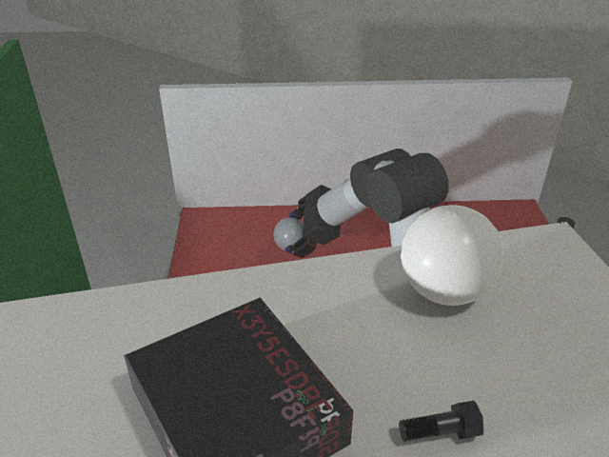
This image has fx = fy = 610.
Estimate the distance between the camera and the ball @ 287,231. 116 cm
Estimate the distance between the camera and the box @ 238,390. 27 cm
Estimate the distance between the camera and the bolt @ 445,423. 28 cm
